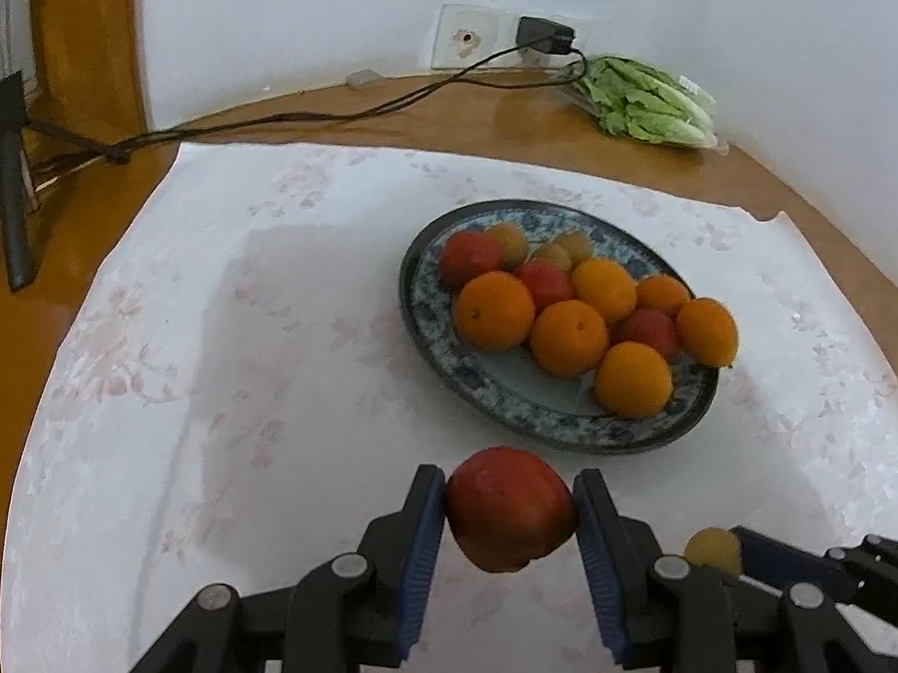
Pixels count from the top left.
More than 50 millimetres wide: is that true of the red apple located at column 509, row 510?
Answer:
no
Is the red apple located at column 509, row 510 or is the blue patterned plate the farther one from the camera?
Answer:
the blue patterned plate
What's the as-the-crow-flies distance from the red apple located at column 509, row 510 to the blue patterned plate located at column 559, row 412? Measure in mm.
Answer:
104 millimetres
